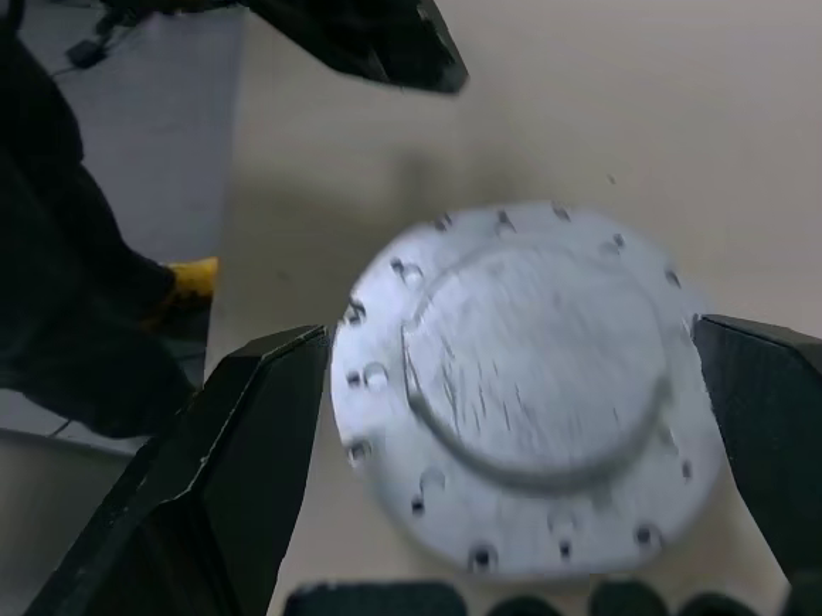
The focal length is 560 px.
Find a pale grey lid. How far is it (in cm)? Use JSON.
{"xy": [516, 387], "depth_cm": 10.9}
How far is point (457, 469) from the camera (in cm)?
10.8
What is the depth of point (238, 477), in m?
0.064
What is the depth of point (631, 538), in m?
0.103
